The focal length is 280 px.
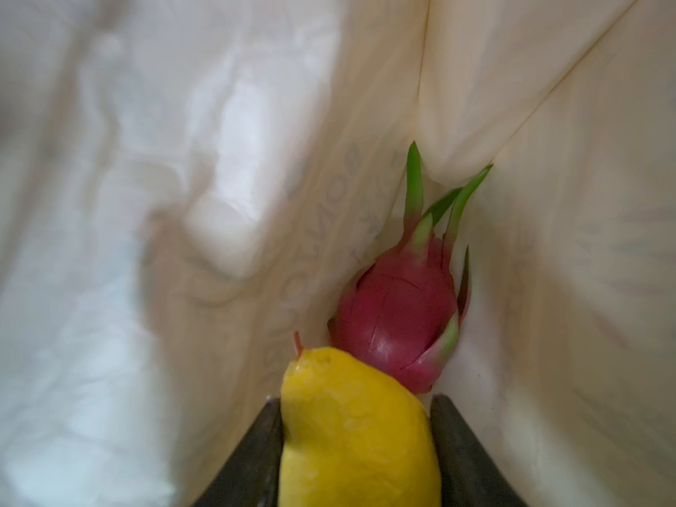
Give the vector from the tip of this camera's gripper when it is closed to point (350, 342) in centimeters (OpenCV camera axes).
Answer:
(0.2, 0.5, 9.4)

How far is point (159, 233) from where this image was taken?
0.073m

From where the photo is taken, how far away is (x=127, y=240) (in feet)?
0.226

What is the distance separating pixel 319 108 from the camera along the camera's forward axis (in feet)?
0.272

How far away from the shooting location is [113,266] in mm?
69

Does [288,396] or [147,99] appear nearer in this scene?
[147,99]

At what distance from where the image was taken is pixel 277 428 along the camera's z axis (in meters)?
0.085

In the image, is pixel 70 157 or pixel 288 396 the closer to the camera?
pixel 70 157

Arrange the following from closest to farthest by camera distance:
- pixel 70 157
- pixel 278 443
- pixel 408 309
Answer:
1. pixel 70 157
2. pixel 278 443
3. pixel 408 309

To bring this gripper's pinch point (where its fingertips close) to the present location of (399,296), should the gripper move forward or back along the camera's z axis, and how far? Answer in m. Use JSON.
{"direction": "forward", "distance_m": 0.084}

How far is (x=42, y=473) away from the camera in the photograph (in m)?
0.070

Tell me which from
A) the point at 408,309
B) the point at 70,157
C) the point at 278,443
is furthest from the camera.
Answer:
the point at 408,309

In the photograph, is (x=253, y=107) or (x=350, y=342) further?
(x=350, y=342)

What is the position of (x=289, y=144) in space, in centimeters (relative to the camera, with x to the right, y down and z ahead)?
(-1.3, -2.9, 8.2)

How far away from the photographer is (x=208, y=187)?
3.06 inches

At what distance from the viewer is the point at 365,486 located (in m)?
0.071

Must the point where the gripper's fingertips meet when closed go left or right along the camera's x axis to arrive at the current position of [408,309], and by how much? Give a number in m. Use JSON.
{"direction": "right", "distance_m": 0.038}

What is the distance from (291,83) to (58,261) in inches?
2.53

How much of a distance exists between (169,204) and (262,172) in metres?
0.024

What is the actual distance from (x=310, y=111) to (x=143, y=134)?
0.041m

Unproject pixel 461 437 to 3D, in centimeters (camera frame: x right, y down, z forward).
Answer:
(3.2, 4.5, 7.1)

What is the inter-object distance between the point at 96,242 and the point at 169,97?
0.111ft

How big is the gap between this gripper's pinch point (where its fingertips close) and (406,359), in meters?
0.087

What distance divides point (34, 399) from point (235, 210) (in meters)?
0.057

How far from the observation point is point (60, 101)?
5.8 cm

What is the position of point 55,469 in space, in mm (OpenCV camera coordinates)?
(-65, 47, 71)
